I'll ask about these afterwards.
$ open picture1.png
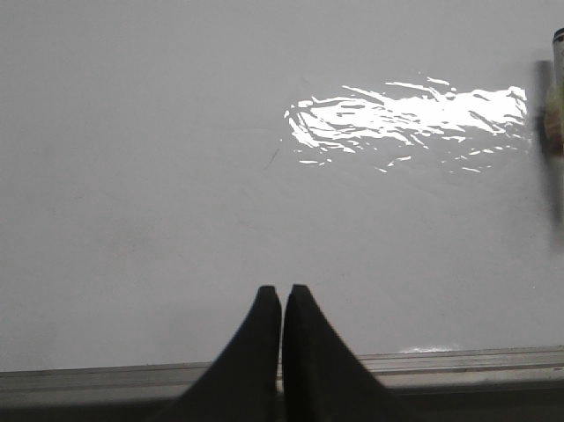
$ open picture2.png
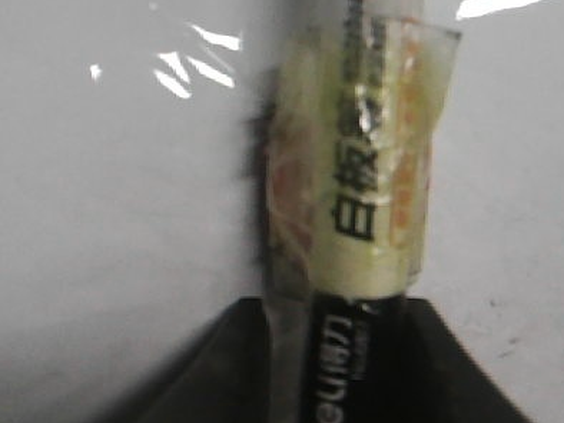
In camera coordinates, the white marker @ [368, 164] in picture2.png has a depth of 9.8 centimeters.
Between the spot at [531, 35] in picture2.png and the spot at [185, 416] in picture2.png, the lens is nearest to the spot at [185, 416] in picture2.png.
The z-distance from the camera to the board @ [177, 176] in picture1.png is 28.3 centimeters.
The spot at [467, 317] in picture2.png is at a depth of 14.4 centimeters.
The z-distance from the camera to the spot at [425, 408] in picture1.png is 24.2 centimeters.
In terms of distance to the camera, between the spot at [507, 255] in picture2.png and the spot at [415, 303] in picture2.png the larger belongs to the spot at [507, 255] in picture2.png.
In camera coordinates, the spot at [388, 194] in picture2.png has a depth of 9.9 centimeters.
